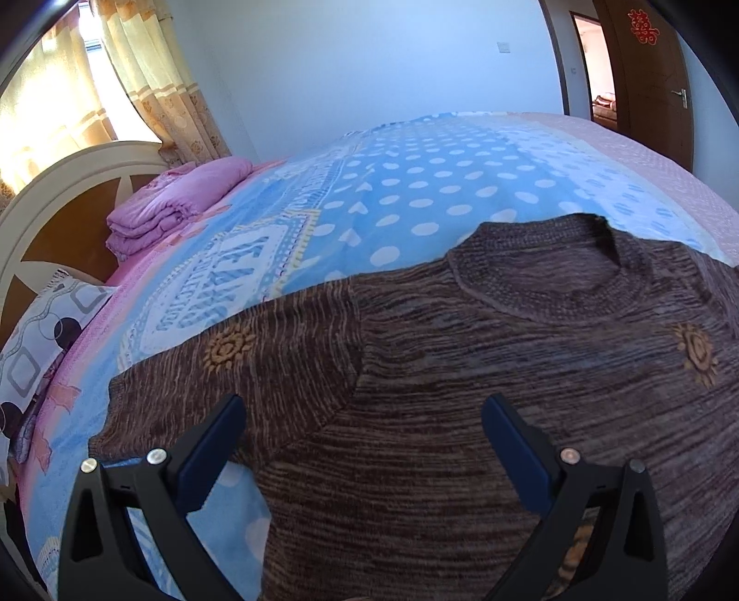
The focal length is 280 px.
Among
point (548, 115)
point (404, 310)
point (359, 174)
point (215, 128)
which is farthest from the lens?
point (215, 128)

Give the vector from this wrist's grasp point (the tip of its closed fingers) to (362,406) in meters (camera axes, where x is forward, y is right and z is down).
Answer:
(0.026, 0.001, 0.017)

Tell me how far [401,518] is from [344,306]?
15.5cm

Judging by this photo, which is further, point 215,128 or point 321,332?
point 215,128

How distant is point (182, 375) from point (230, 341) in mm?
60

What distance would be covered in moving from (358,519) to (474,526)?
5.5 centimetres

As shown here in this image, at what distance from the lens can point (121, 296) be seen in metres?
0.460

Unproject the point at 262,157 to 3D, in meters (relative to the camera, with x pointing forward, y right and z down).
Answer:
(1.946, -0.805, -1.282)

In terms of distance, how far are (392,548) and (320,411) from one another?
0.295 feet

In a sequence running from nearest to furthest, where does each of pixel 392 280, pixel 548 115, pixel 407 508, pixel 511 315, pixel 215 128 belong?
pixel 407 508 < pixel 511 315 < pixel 392 280 < pixel 548 115 < pixel 215 128

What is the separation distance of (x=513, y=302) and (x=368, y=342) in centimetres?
10.3

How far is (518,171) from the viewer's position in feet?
1.095

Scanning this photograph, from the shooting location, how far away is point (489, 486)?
10.4 cm

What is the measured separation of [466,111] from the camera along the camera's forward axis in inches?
60.17

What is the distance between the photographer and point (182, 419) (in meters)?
0.178

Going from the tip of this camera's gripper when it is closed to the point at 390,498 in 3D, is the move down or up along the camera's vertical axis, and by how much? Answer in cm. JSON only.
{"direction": "down", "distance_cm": 5.3}

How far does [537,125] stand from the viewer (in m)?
0.582

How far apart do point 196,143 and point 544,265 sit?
1.649 meters

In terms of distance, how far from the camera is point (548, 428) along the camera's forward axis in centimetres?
11.1

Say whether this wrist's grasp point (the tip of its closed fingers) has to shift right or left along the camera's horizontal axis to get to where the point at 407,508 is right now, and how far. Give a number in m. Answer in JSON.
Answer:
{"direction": "right", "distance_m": 0.022}

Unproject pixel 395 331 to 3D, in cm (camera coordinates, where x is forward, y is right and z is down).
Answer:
(18.6, 2.3, 1.0)

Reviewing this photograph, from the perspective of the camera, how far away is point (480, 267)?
0.203 meters

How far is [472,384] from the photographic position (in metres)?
0.144

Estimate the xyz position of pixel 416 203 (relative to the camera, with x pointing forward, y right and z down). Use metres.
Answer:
(0.338, 0.071, -0.143)

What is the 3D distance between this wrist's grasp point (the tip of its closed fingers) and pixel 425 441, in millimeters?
44

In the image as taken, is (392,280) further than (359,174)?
No

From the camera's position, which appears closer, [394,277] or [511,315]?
[511,315]
